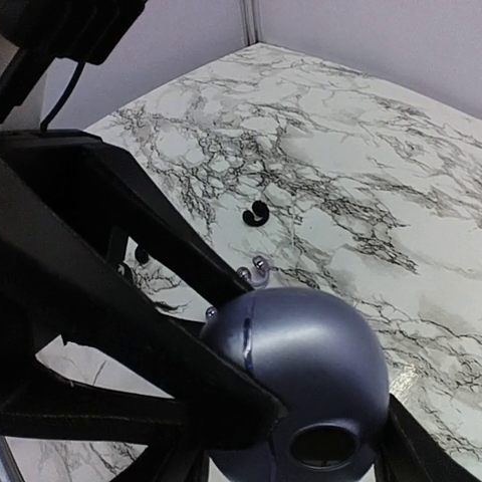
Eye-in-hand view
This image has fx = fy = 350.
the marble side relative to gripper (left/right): right
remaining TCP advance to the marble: 21 cm
